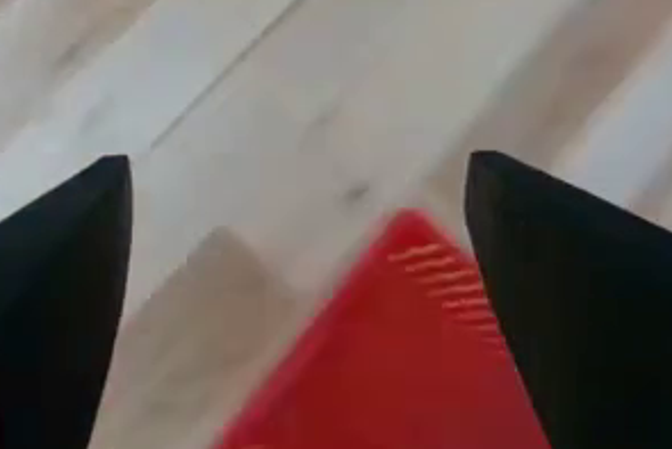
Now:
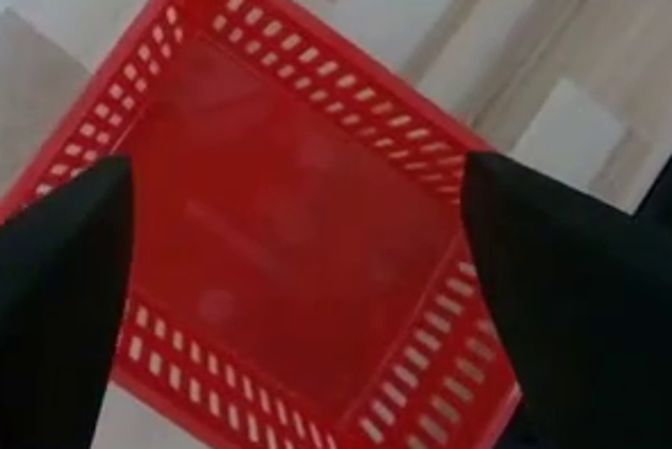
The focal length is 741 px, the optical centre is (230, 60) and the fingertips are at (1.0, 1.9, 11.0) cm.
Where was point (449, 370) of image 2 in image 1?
out of view
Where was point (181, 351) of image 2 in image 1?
out of view
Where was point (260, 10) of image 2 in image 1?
[449, 262]
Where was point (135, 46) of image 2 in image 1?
[349, 289]
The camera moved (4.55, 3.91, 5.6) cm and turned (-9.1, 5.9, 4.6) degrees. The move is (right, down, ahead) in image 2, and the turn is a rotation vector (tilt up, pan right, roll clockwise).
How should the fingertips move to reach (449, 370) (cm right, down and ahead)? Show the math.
In image 1: out of view, so can't triangulate
Estimated depth ~ 23.7 cm
Right of the camera = (x - centre x) * depth / focal length = (449 - 230) * 23.7 / 741 = 7.0 cm
Down from the camera = (y - centre y) * depth / focal length = (370 - 60) * 23.7 / 741 = 9.9 cm
From the fingertips = (right, down, depth) - fingertips = (7.0, 9.9, 23.7) - (1.0, 1.9, 11.0) = (6.0, 8.0, 12.7) cm
Between the fingers? no
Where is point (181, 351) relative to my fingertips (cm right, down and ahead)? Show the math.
In image 1: out of view, so can't triangulate
Estimated depth ~ 23.4 cm
Right of the camera = (x - centre x) * depth / focal length = (181 - 230) * 23.4 / 741 = -1.5 cm
Down from the camera = (y - centre y) * depth / focal length = (351 - 60) * 23.4 / 741 = 9.2 cm
From the fingertips = (right, down, depth) - fingertips = (-1.5, 9.2, 23.4) - (1.0, 1.9, 11.0) = (-2.5, 7.3, 12.4) cm
Between the fingers? no
